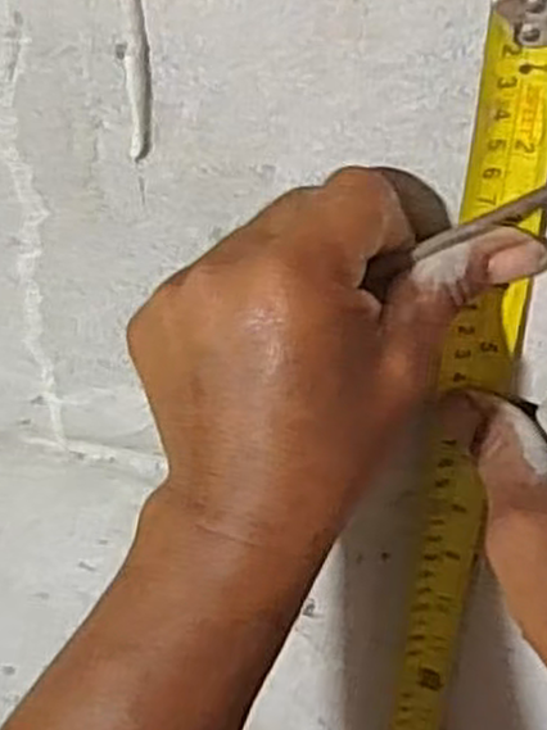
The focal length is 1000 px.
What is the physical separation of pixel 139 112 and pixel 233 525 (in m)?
0.132

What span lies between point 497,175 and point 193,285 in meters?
0.098

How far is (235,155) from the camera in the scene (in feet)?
1.045

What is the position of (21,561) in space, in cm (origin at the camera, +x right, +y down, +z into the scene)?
(-12.2, 9.5, 47.8)

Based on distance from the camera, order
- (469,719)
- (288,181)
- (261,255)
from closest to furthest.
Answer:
1. (261,255)
2. (288,181)
3. (469,719)

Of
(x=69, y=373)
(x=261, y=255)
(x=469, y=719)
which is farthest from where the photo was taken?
(x=469, y=719)

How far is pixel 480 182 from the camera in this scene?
30.4 centimetres

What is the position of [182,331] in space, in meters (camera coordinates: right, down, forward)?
(-0.027, -0.010, 0.290)

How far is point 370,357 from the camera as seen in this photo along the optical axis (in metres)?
0.283

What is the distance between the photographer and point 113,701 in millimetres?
277

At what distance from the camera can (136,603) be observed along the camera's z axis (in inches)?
11.37

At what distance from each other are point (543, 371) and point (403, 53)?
122 mm

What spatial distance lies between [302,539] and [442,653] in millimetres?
183

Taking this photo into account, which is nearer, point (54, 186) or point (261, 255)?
point (261, 255)

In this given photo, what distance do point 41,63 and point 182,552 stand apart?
0.524 ft

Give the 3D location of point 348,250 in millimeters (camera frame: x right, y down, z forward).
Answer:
(21, -32, 279)

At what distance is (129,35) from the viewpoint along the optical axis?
0.296 metres

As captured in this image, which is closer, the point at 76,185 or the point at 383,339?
the point at 383,339

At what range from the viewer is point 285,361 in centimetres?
27.3

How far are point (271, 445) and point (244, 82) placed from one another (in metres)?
0.112

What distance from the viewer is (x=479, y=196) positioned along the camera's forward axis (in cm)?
30.6

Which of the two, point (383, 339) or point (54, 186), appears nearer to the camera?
point (383, 339)

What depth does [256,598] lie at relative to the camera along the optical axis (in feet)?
0.917
